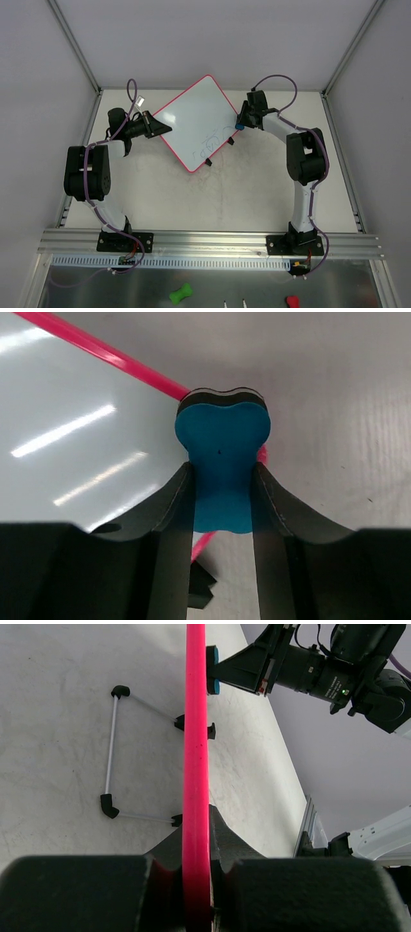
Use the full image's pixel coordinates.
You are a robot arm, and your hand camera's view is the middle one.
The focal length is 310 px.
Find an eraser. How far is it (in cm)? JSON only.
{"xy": [222, 442], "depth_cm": 13.4}
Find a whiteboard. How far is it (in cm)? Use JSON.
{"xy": [50, 430], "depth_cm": 25.0}
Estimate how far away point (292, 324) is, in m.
0.181
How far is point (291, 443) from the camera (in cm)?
18.7
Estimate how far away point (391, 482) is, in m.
0.178
